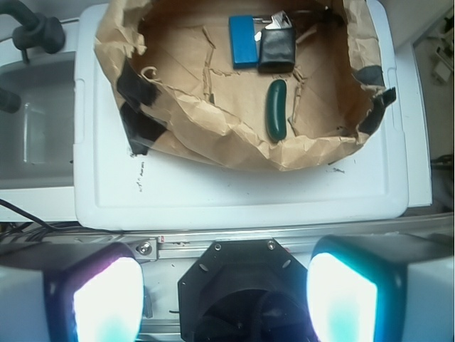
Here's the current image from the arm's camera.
Q: Between the blue block at (242, 40) and the brown paper basket at (214, 129), which is at greater depth?
A: blue block
Q: The plastic pickle at (277, 110) and the black pouch at (277, 52): distance? I need it in inches. No need to be exact. Number only.
A: 3
Q: Range to the plastic pickle at (277, 110)? I need it in inches. No need to be exact. Number only.
A: 11
Q: the blue block at (242, 40) broader than 2 in
A: no
